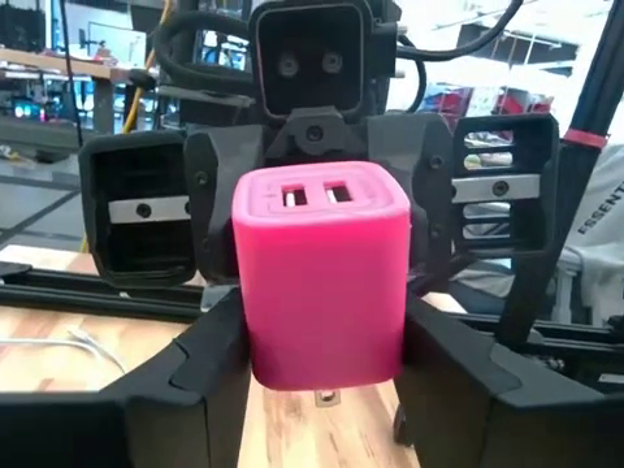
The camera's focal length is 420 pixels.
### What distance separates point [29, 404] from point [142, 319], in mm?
Approximately 550 millimeters.

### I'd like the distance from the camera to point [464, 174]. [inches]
The camera is 7.3 inches from point [464, 174].

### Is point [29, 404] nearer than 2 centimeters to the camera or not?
no

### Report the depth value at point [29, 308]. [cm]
It's roughly 50.6 centimeters from the lens.

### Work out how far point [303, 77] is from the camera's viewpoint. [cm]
Maybe 18.4 centimeters.

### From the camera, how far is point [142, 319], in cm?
Close to 53.5 centimeters.

